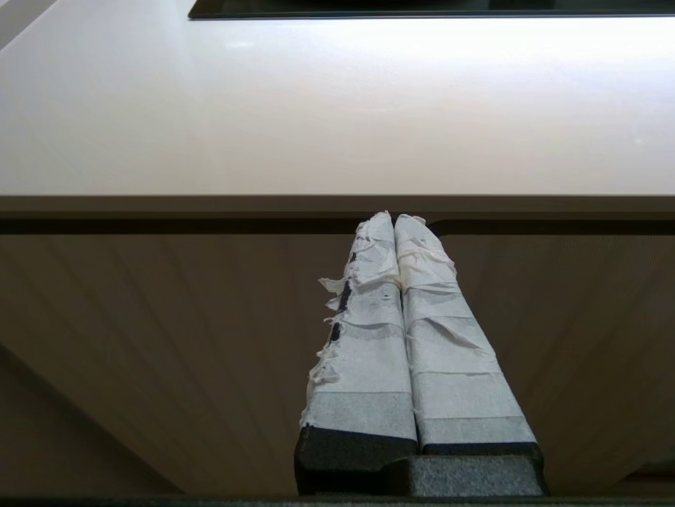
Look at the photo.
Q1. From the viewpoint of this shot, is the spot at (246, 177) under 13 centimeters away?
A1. no

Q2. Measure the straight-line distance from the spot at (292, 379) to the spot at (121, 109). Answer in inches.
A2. 11.6

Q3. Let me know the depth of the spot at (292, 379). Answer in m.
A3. 0.476

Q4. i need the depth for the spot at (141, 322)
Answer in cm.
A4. 40.6

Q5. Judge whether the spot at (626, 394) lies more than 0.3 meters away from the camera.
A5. yes

